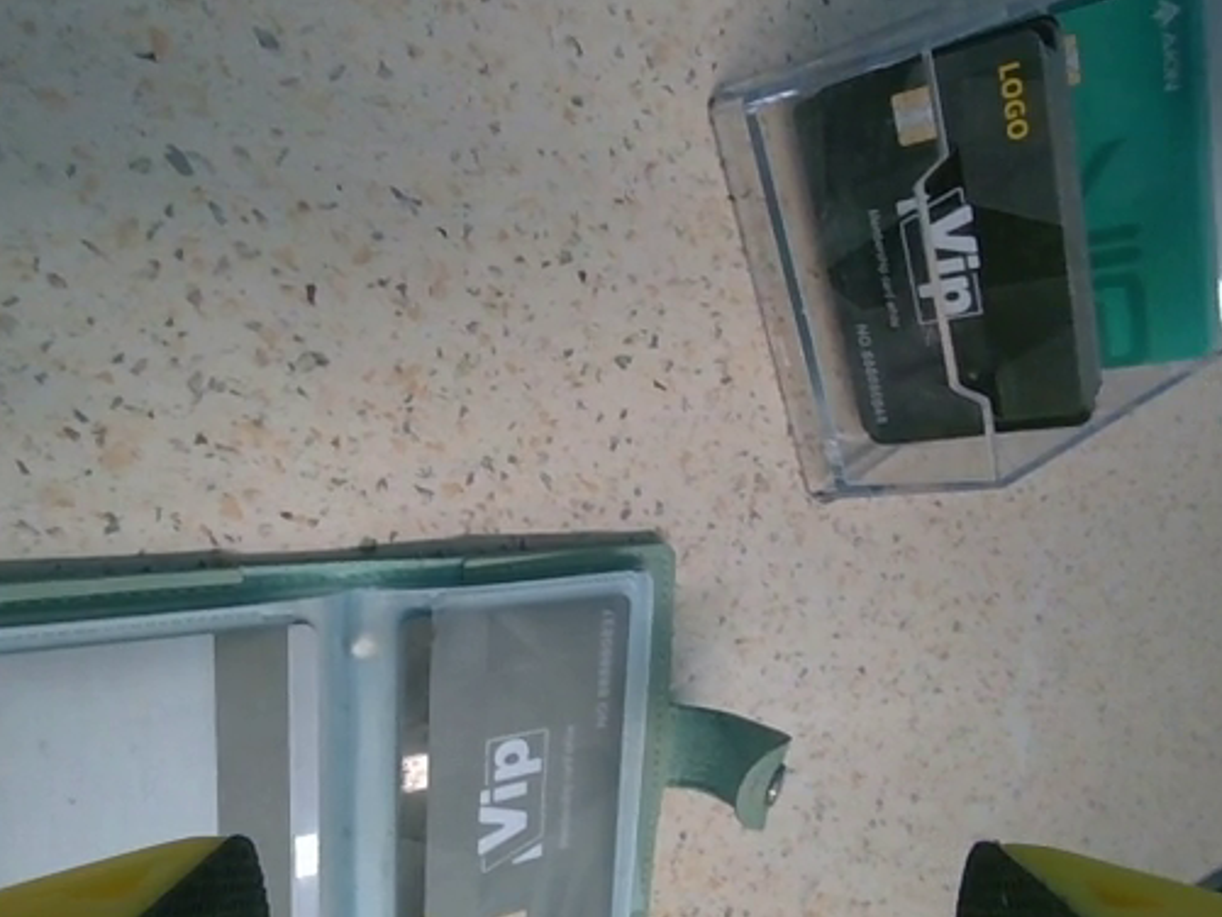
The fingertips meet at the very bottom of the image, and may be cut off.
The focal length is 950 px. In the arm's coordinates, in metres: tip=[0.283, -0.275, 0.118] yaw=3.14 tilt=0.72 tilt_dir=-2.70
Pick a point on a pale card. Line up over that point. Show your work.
Pale card: pixel (123, 762)
Spot straight below the gripper: (275, 656)
Error right in the picture ≈ -0.026 m
Error up in the picture ≈ -0.013 m
Picture right, in the arm's axes = (cos(yaw), sin(yaw)) = (cos(3.14), sin(3.14)) = (-1.000, 0.002)
Picture up, in the arm's axes = (-sin(yaw), cos(yaw)) = (-0.002, -1.000)
Move = error right * picture right + error up * picture up = -0.026 * (-1.000, 0.002) + (-0.013) * (-0.002, -1.000) = (0.026, 0.013) m
New position = tip + move = (0.283, -0.275) + (0.026, 0.013) = (0.309, -0.262) m
Length of the move = sqrt(0.026^2 + 0.013^2) = 0.029 m
Already lined up (within 0.02 m)? 0.029 >= 0.02, so no
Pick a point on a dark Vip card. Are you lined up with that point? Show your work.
Dark Vip card: pixel (513, 798)
Spot straight below the gripper: (275, 656)
Error right in the picture ≈ 0.047 m
Error up in the picture ≈ -0.040 m
Picture right, in the arm's axes = (cos(yaw), sin(yaw)) = (cos(3.14), sin(3.14)) = (-1.000, 0.002)
Picture up, in the arm's axes = (-sin(yaw), cos(yaw)) = (-0.002, -1.000)
Move = error right * picture right + error up * picture up = 0.047 * (-1.000, 0.002) + (-0.040) * (-0.002, -1.000) = (-0.047, 0.040) m
New position = tip + move = (0.283, -0.275) + (-0.047, 0.040) = (0.236, -0.235) m
Length of the move = sqrt((-0.047)^2 + 0.040^2) = 0.062 m
Lined up (within 0.02 m)? 0.062 >= 0.02, so no
